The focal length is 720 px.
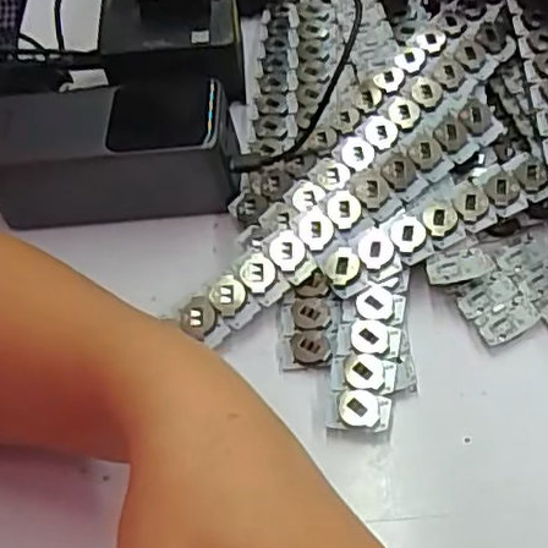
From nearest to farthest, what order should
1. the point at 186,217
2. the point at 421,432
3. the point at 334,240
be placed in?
1. the point at 421,432
2. the point at 334,240
3. the point at 186,217

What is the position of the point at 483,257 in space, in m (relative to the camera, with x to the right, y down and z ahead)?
(0.105, -0.008, 0.349)

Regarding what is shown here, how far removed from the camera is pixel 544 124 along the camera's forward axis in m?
0.363

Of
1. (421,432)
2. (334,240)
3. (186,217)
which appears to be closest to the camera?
(421,432)

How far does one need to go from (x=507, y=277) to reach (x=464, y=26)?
0.161 meters

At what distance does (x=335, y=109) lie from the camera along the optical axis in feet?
1.356

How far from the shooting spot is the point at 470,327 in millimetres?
336

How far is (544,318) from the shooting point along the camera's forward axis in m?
0.330

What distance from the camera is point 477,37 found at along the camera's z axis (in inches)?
16.11

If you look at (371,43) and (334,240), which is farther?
(371,43)

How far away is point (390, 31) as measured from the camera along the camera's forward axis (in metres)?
0.454

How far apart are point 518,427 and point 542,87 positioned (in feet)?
0.596

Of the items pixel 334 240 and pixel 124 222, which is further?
pixel 124 222

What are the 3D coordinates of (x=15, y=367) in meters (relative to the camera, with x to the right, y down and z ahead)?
(-0.092, 0.035, 0.274)

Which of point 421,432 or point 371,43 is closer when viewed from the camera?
point 421,432

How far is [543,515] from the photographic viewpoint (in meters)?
0.277

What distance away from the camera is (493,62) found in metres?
0.405

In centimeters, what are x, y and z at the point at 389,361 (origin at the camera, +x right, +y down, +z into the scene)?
(5.4, 4.1, 32.5)

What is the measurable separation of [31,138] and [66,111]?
0.93 inches

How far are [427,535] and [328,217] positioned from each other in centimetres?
16.4

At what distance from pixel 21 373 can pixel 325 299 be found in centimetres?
14.3

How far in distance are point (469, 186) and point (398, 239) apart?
0.047 meters

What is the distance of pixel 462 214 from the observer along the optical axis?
35.2cm
